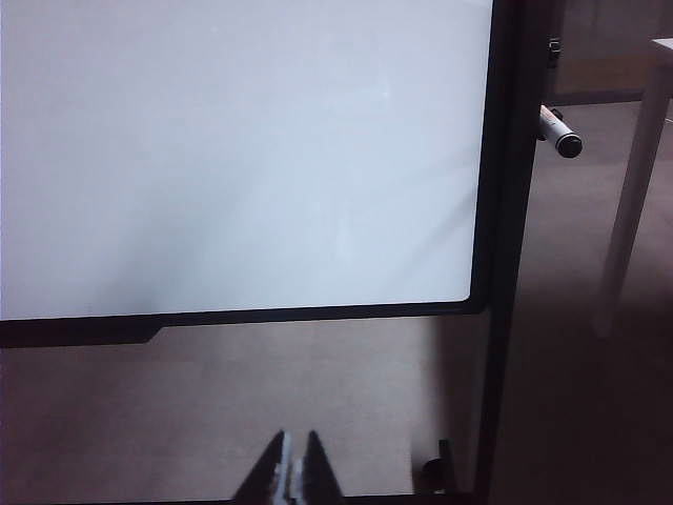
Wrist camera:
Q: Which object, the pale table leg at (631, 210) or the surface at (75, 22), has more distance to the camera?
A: The pale table leg at (631, 210)
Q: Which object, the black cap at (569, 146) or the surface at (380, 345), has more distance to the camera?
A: The surface at (380, 345)
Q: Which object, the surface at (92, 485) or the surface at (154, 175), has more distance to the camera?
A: The surface at (92, 485)
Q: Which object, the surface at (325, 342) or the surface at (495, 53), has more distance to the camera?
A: The surface at (325, 342)
